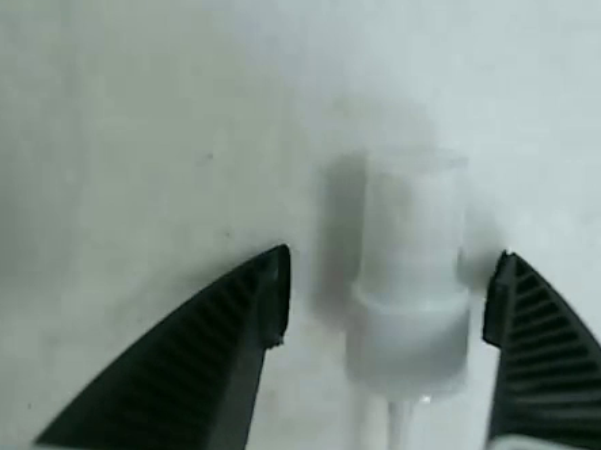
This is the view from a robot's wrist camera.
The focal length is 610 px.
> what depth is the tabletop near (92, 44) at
approximately 4 inches
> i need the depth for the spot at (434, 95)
approximately 4 inches
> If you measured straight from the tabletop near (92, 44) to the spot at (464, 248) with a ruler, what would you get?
approximately 3 inches
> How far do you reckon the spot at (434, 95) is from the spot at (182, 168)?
approximately 2 inches
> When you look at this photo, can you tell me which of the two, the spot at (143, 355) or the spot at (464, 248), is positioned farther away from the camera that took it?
the spot at (464, 248)
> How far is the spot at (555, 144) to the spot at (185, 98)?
approximately 3 inches
